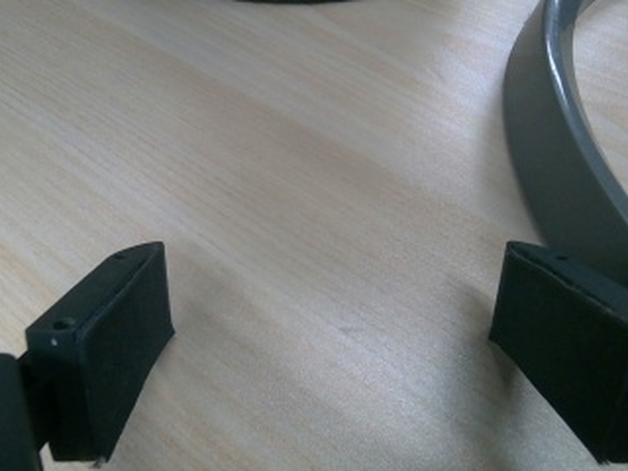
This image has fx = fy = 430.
Input: Estimate the real-world distance between the spot at pixel <393, 128> and the spot at pixel <24, 59>. (in cm) Number only.
Output: 13
Input: Estimate the real-world distance between the spot at pixel <199, 210> and the spot at pixel <218, 389>. (in cm) Number only.
Output: 5
Input: Estimate the real-world distance between the spot at pixel <87, 234> and the spot at pixel <403, 161>. (in cm) Number only.
Output: 9
Input: What is the depth value of the spot at pixel <218, 389> (cm)? Number only.
Output: 10
Input: How much distance separates the camera from the spot at pixel <87, 234> (cm)? Number only.
Output: 11
